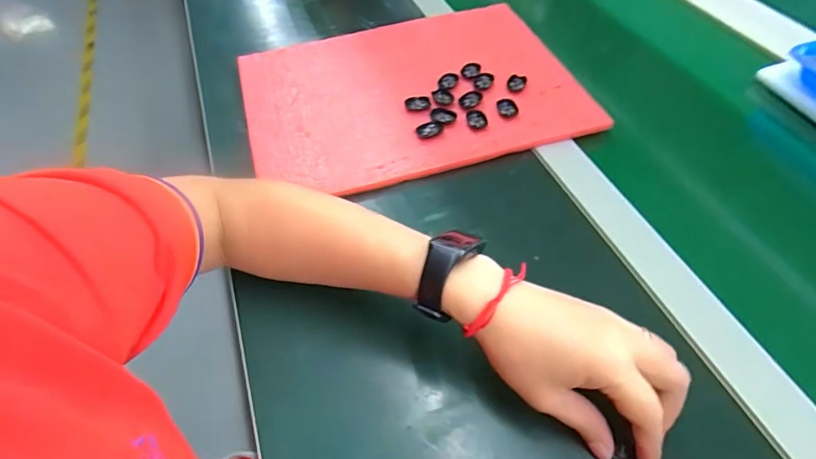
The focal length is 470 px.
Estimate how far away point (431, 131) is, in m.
0.47
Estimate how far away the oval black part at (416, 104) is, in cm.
49.2
